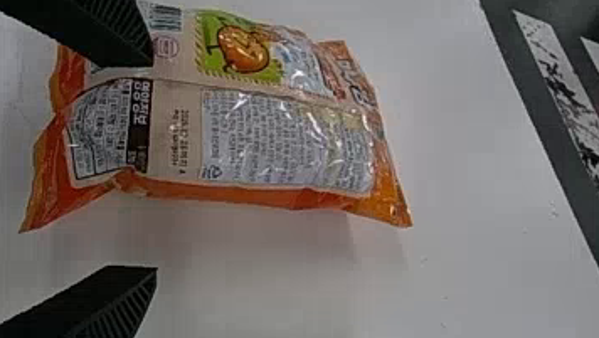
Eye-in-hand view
more remote of the orange bag at 266,142 and the spot at pixel 354,121: spot at pixel 354,121
the spot at pixel 443,165 z-depth (centimetres): 36
nearer the camera, the spot at pixel 179,83 or the spot at pixel 510,34: spot at pixel 179,83
the spot at pixel 505,216 depth from viewpoint (centimetres): 36
the spot at pixel 579,91 z-depth (centimetres): 235
the spot at pixel 182,66 range from camera (centimetres): 20
